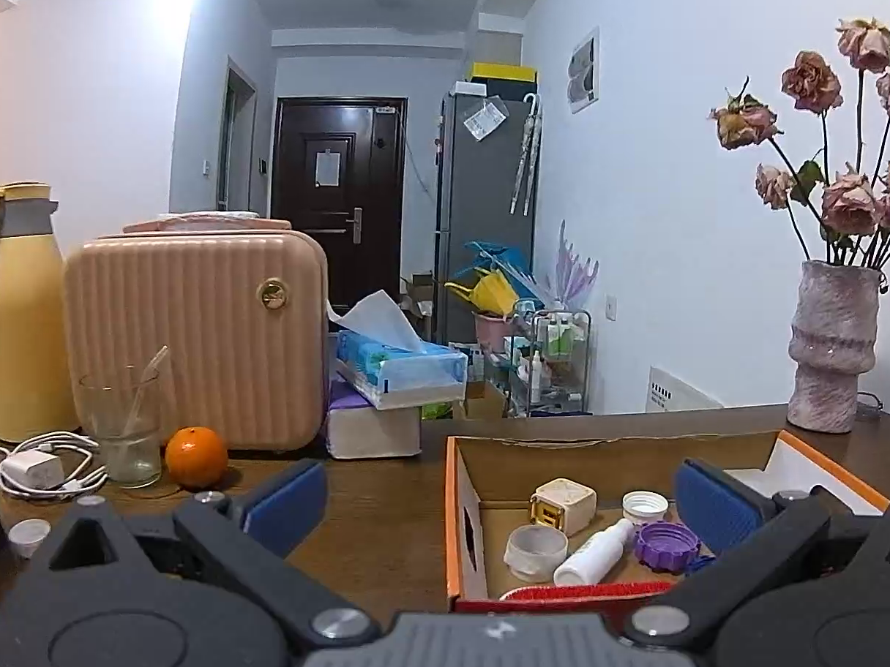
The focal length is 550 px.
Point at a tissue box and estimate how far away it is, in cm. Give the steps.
Position in the image: (389, 377)
Edges: (393, 408), (404, 350)
Apparent size = sqrt((404 - 393)**2 + (408 - 350)**2) = 59 px
Physical size ~ 5.9 cm
Depth = focal length * physical size / apparent size = 550 * 5.9 / 59 = 55.0 cm
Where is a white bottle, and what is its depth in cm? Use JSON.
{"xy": [605, 545], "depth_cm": 37.1}
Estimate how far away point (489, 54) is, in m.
3.522
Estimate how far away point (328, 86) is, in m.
4.348
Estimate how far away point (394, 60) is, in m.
4.412
